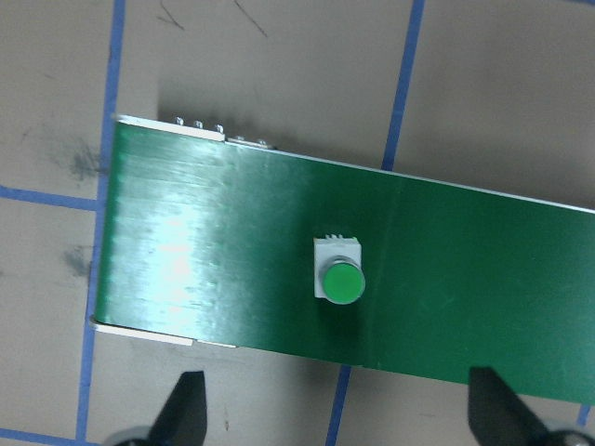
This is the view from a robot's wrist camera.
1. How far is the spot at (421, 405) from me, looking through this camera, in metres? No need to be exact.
0.42 metres or so.
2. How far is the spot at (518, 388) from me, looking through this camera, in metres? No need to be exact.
0.34 metres or so.
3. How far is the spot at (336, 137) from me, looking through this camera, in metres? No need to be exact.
0.37 metres or so.
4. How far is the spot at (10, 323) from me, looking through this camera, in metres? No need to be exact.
0.40 metres or so.
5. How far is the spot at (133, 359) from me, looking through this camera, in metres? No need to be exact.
0.40 metres or so.
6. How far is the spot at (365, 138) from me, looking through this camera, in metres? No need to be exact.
0.37 metres or so.
